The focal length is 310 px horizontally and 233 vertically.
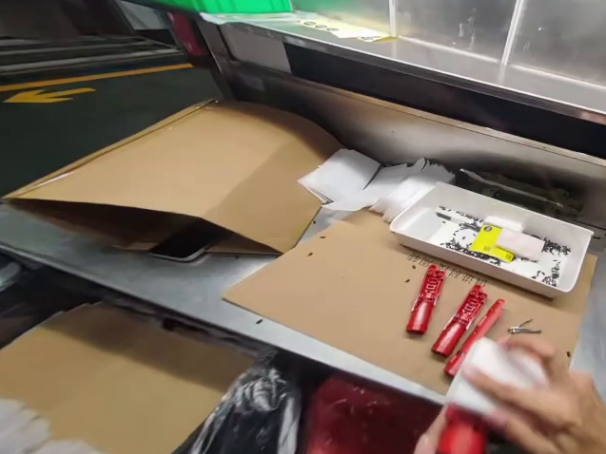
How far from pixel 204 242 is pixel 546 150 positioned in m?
0.706

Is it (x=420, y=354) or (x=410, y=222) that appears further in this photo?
(x=410, y=222)

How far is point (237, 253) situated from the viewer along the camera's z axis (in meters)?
0.759

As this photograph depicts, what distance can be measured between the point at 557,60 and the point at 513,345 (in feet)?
1.797

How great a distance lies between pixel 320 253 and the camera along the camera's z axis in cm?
69.3

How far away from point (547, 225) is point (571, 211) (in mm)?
88

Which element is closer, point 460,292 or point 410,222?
point 460,292

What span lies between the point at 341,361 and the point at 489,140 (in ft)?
1.913

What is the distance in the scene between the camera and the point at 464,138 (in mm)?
626

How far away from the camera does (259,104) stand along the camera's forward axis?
3.159 ft

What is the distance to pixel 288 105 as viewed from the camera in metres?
0.916

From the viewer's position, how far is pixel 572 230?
1.597 ft

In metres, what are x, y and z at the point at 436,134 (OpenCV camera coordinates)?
(0.251, -0.276, 0.671)

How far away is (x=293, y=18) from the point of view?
23.71 inches

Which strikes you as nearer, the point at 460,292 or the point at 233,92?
the point at 460,292

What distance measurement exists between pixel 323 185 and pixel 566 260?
0.588 meters

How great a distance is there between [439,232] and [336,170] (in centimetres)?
32.9

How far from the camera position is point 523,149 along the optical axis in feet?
1.763

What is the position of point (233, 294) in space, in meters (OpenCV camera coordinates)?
(-0.095, 0.142, 0.670)

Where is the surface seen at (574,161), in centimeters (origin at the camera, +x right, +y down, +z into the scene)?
(49.8, -17.9, 48.0)

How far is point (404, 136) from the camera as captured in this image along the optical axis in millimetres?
736
